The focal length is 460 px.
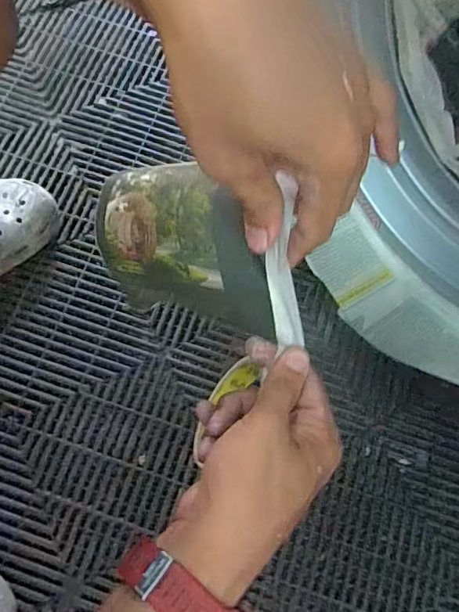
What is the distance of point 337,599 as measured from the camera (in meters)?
0.530

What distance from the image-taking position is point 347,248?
50.4 centimetres

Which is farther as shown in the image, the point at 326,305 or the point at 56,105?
the point at 56,105

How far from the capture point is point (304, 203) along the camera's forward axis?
0.226 m

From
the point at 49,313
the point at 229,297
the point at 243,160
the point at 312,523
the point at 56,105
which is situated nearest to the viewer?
the point at 243,160

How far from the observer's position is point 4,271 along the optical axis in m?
0.617

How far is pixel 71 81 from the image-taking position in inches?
29.16

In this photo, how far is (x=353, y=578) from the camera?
540mm

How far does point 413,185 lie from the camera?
478 millimetres

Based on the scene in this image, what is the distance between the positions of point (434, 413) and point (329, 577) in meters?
0.239

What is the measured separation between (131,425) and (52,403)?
0.339ft

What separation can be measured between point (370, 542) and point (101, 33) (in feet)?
2.801

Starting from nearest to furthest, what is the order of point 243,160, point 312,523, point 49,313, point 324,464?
point 243,160 < point 324,464 < point 312,523 < point 49,313

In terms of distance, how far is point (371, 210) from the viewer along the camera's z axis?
1.638ft

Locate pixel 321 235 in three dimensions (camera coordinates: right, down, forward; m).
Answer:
(0.047, -0.037, 0.239)

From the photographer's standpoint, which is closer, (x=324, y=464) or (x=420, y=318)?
(x=324, y=464)

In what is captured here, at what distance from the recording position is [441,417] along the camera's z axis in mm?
599

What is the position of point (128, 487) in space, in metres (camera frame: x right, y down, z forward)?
(-0.121, 0.220, 0.560)

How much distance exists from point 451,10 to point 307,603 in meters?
0.603

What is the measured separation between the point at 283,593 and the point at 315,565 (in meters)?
0.048

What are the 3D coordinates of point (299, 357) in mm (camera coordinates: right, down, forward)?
(45, 33, 301)

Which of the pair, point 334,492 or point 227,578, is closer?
point 227,578

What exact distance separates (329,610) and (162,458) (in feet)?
0.841
